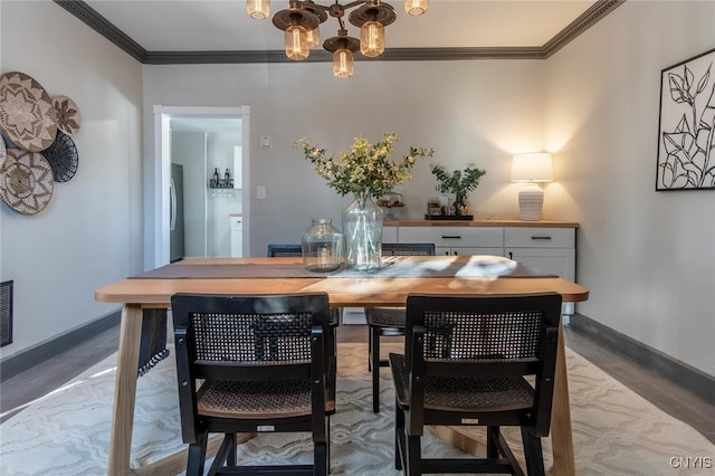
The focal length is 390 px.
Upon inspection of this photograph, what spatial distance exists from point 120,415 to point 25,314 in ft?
5.75

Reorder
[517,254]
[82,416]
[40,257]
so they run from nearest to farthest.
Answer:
[82,416] → [40,257] → [517,254]

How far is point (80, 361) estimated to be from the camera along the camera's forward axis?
263 centimetres

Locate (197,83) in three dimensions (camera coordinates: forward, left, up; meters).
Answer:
(3.87, 1.60, 1.54)

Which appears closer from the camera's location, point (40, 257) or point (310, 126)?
point (40, 257)

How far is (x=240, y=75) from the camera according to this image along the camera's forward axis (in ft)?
12.6

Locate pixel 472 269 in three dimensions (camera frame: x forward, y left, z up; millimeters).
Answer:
(1746, -515, -143)

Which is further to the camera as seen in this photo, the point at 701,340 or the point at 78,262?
the point at 78,262

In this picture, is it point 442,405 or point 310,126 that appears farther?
point 310,126

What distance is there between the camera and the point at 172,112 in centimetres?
388

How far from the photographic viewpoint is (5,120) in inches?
88.0

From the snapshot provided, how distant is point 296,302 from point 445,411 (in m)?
0.53

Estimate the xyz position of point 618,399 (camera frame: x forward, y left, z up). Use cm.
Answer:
(209, -140, -87)

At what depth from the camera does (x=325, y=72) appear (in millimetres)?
3830

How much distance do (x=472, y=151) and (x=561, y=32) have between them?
122 cm

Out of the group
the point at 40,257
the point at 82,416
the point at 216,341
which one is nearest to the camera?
the point at 216,341

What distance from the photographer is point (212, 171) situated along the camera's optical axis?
687 cm

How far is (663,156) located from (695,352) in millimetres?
1162

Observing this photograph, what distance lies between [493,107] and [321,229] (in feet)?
9.50

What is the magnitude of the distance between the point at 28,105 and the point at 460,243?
3.26 m

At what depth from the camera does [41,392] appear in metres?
2.18

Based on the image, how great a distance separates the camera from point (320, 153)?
1639mm

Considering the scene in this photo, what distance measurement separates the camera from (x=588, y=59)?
3.16 meters
